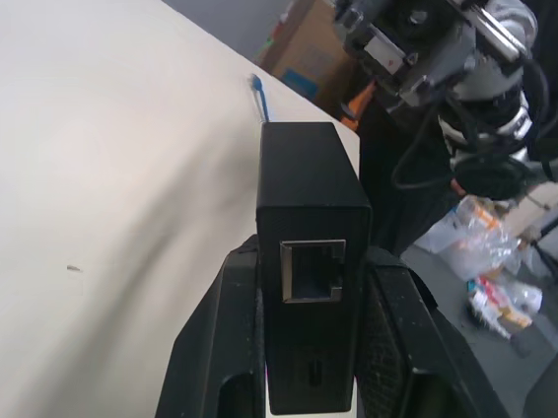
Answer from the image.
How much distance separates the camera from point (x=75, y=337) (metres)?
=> 0.16 m
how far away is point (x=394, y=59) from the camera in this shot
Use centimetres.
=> 16 cm
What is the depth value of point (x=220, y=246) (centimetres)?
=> 25 cm
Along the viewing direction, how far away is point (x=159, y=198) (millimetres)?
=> 249 mm
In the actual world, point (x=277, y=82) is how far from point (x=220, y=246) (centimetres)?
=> 41 cm
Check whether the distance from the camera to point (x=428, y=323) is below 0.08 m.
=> yes
